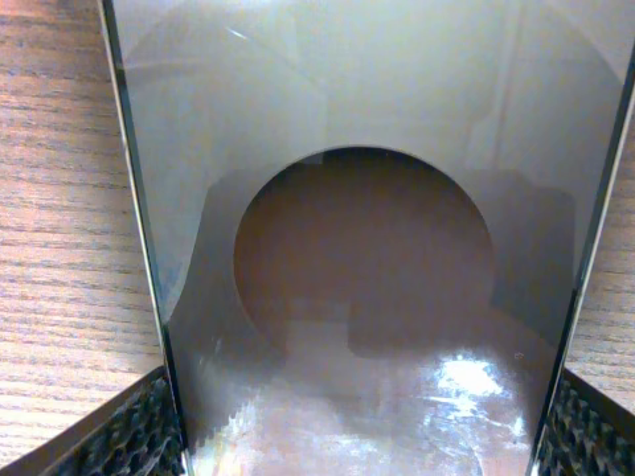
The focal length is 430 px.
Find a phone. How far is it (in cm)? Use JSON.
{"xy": [375, 140], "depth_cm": 6.9}
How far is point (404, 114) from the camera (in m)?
0.068
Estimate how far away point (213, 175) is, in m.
0.071
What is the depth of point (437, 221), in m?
0.074
